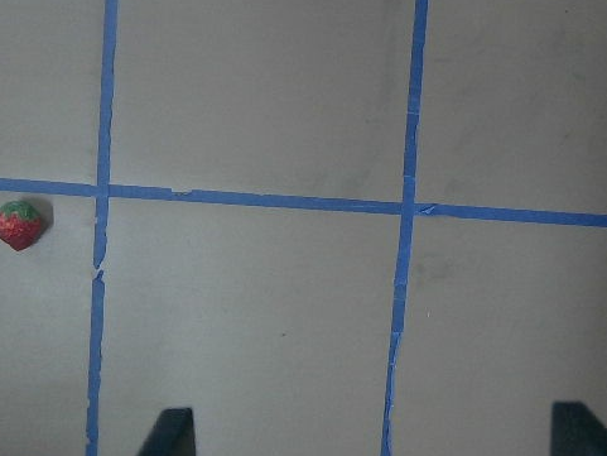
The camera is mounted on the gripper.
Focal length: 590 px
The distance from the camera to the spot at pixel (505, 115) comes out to 45cm.
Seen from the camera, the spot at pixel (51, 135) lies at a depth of 45cm.
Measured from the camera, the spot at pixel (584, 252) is 46cm away.
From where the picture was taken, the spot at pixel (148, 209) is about 46cm away.
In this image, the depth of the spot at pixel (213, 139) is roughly 45cm.
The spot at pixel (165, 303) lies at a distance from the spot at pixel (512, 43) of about 34cm.
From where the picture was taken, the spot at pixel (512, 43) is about 44cm away.
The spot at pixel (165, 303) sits 47cm from the camera.
